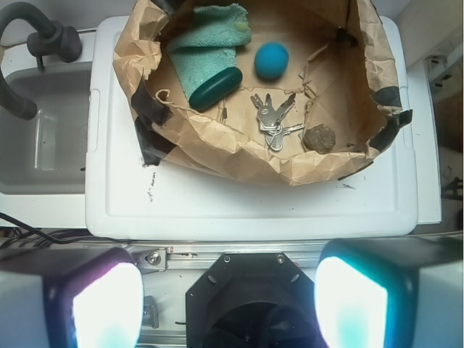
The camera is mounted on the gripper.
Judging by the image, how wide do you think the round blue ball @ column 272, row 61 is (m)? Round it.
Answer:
0.04 meters.
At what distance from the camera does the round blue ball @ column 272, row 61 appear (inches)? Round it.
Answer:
10 inches.
